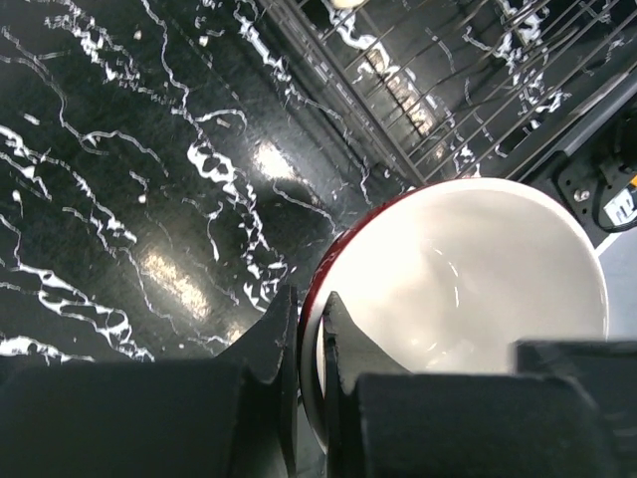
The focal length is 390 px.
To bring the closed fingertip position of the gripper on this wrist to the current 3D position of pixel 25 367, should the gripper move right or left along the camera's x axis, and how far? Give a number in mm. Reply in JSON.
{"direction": "left", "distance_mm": 24}

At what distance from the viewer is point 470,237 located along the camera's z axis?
152 mm

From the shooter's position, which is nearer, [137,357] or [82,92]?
[82,92]

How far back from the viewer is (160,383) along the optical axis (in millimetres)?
33

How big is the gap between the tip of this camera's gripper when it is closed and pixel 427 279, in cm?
5.1

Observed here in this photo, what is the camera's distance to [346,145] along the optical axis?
0.351 m

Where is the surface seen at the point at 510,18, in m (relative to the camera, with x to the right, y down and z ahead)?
(0.183, -0.216, 0.369)

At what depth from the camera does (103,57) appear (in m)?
0.293

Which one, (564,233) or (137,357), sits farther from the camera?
(137,357)

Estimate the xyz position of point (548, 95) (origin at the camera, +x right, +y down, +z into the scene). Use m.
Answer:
(0.232, -0.150, 0.389)

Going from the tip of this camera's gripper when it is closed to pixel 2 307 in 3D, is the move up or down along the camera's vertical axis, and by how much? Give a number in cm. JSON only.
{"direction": "down", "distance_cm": 3.2}

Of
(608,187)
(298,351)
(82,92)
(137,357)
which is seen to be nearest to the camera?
(298,351)

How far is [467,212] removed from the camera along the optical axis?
0.142 m

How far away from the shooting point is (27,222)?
0.299m

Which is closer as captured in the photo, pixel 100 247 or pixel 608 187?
pixel 100 247

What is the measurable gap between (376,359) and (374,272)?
0.080 metres

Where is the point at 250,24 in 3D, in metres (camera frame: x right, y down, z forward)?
(-0.057, -0.178, 0.315)

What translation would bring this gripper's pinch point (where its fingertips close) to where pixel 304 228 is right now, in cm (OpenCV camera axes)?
(-1.2, -3.2, 20.5)

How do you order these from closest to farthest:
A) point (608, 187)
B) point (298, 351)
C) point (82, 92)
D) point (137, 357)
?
point (298, 351)
point (82, 92)
point (137, 357)
point (608, 187)

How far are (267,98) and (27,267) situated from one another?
0.236 metres

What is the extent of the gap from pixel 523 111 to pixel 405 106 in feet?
0.430

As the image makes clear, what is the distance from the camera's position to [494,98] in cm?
37.9

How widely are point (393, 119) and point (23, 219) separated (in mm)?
319

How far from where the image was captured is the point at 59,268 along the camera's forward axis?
310 millimetres

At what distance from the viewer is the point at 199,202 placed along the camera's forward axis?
1.077 feet

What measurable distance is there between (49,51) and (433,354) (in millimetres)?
335

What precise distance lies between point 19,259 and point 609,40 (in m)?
0.591
